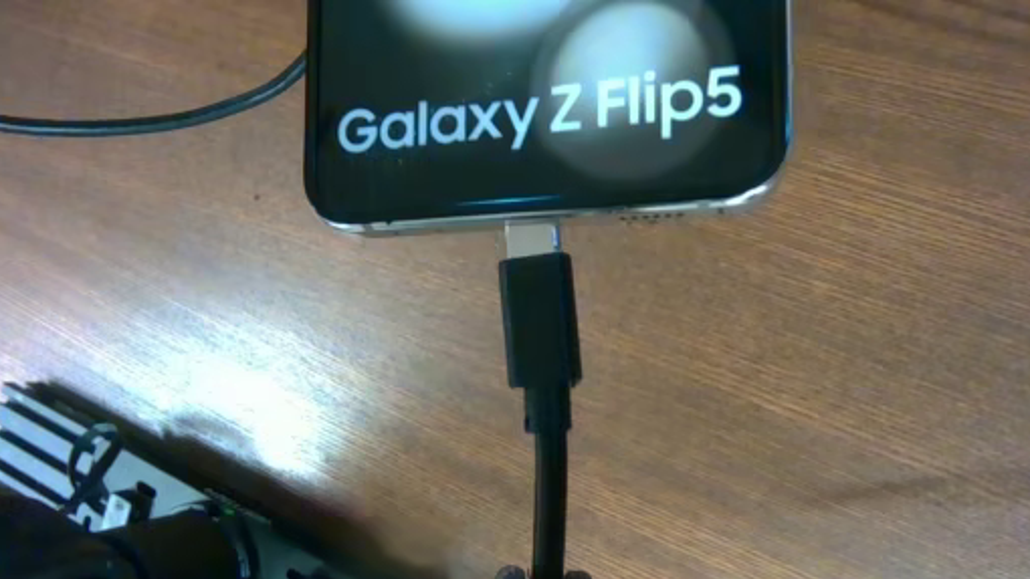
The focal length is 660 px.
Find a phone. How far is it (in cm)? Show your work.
Location: (507, 109)
Opposite edges: (307, 117), (790, 117)
Apparent span = 790 - 307 = 483 px
Real span ≈ 6.2 cm
Distance from the camera = focal length · real span / apparent span = 660 · 6.2 / 483 = 8.5 cm
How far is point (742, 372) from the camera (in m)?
0.294
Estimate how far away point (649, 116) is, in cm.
7.9
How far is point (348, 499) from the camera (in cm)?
35.6
